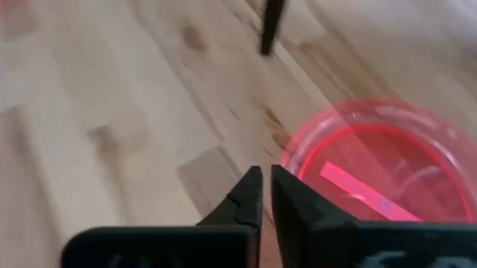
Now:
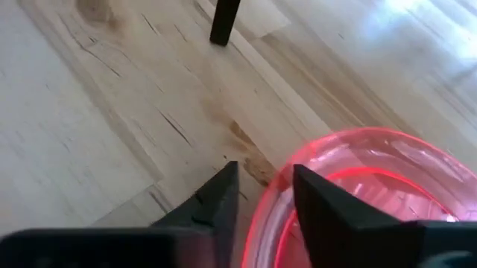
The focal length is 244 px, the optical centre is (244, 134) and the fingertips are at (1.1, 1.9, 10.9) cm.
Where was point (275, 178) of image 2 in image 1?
[289, 146]
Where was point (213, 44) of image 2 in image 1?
[261, 55]
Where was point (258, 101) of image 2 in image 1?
[287, 94]
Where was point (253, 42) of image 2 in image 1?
[292, 51]
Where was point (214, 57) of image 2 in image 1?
[261, 65]
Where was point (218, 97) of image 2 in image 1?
[262, 93]
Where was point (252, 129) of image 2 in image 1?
[280, 113]
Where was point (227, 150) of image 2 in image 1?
[263, 127]
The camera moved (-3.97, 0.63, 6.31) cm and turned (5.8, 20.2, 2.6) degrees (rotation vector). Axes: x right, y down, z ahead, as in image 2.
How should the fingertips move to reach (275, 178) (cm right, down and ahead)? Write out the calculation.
Match in image 1: (289, 146)
Lens distortion: small
With the camera's turn undone = (289, 146) rotated by (-5.8, -20.2, -2.6) degrees = (203, 171)
Parallax in x = 203 - 275 = -72 px
Pixels from centre = 203 - 244 = -41 px
Depth = (focal length * move right - pixels from centre * move ahead) / parallax = (244 * (-3.97) - (-41) * 6.31) / (-72) = (-968.68 - (-258.71)) / (-72) = -709.97 / (-72) = 9.9 cm
Right of the camera = (x - centre x) * depth / focal length = (275 - 244) * 9.9 / 244 = 1.3 cm
Down from the camera = (y - centre y) * depth / focal length = (178 - 134) * 9.9 / 244 = 1.8 cm
From the fingertips = (right, down, depth) - fingertips = (1.3, 1.8, 9.9) - (1.1, 1.9, 10.9) = (0.2, -0.1, -1.0) cm
Would closing now pinch that exact spot? yes
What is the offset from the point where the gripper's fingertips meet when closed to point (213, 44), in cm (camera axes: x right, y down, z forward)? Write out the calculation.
Match in image 1: (261, 55)
Lens distortion: small
With the camera's turn undone = (261, 55) rotated by (-5.8, -20.2, -2.6) degrees = (171, 80)
Parallax in x = 171 - 213 = -42 px
Pixels from centre = 171 - 244 = -73 px
Depth = (focal length * move right - pixels from centre * move ahead) / parallax = (244 * (-3.97) - (-73) * 6.31) / (-42) = (-968.68 - (-460.63)) / (-42) = -508.05 / (-42) = 12.1 cm
Right of the camera = (x - centre x) * depth / focal length = (213 - 244) * 12.1 / 244 = -1.5 cm
Down from the camera = (y - centre y) * depth / focal length = (44 - 134) * 12.1 / 244 = -4.5 cm
From the fingertips = (right, down, depth) - fingertips = (-1.5, -4.5, 12.1) - (1.1, 1.9, 10.9) = (-2.6, -6.4, 1.2) cm
Would closing now pinch that exact spot? no
